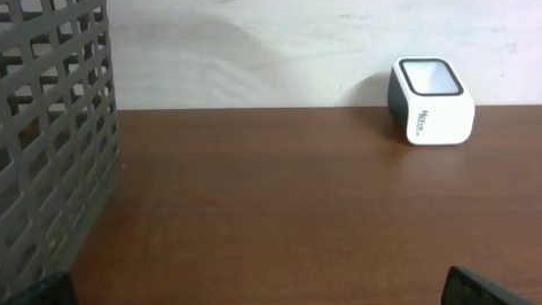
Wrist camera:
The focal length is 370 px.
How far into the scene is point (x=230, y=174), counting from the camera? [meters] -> 0.455 meters
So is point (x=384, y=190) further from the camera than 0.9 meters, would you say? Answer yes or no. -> no
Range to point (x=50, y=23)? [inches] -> 9.6 inches
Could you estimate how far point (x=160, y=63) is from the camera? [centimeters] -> 59.2 centimeters
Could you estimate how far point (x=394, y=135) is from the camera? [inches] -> 21.4 inches
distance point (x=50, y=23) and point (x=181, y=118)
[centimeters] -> 35.1 centimeters
